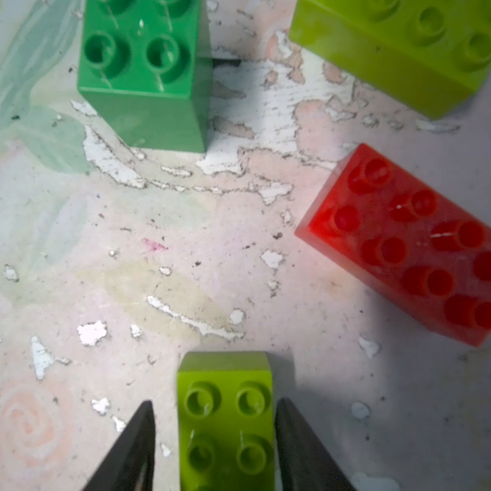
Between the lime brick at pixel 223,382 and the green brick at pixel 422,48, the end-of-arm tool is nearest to the lime brick.
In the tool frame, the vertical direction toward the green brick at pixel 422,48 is up.
